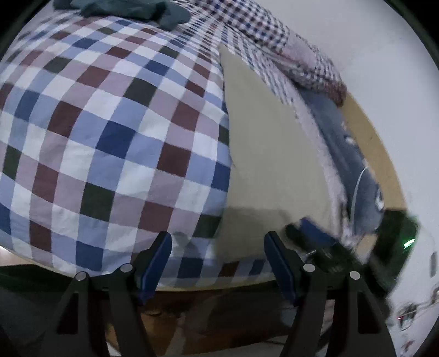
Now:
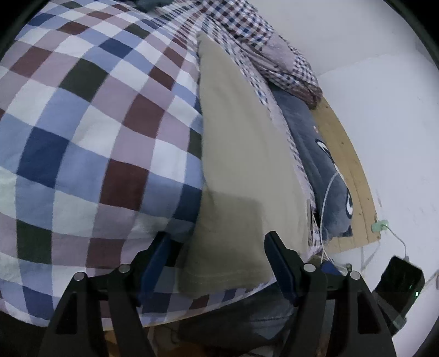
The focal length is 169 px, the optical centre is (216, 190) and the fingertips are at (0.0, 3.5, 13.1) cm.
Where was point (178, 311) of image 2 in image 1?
[209, 278]
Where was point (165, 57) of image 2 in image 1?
[194, 72]
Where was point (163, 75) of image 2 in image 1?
[196, 86]
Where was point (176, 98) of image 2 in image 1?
[207, 103]
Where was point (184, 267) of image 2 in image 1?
[217, 237]
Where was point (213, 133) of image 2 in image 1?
[238, 127]
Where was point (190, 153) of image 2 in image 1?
[220, 142]
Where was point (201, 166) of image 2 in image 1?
[229, 151]
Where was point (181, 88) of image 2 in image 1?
[210, 95]
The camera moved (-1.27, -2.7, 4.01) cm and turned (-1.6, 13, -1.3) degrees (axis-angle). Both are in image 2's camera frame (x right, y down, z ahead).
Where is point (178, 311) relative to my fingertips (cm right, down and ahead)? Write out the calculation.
Same point in image 1: (209, 278)
Lens distortion: too large to triangulate
Estimated depth ≈ 12.9 cm
Right of the camera ≈ -3.6 cm
Down from the camera ≈ 11.6 cm
From the fingertips = (right, down, depth) - fingertips = (-3.6, 11.6, 12.9) - (0.0, 3.5, 13.1) = (-3.6, 8.1, -0.2) cm
Between the fingers? no
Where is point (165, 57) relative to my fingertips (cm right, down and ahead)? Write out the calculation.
Same point in image 1: (194, 72)
Lens distortion: too large to triangulate
Estimated depth ≈ 11.8 cm
Right of the camera ≈ -4.9 cm
Down from the camera ≈ -12.6 cm
From the fingertips = (right, down, depth) - fingertips = (-4.9, -12.6, 11.8) - (0.0, 3.5, 13.1) = (-4.9, -16.1, -1.3) cm
Between the fingers? no
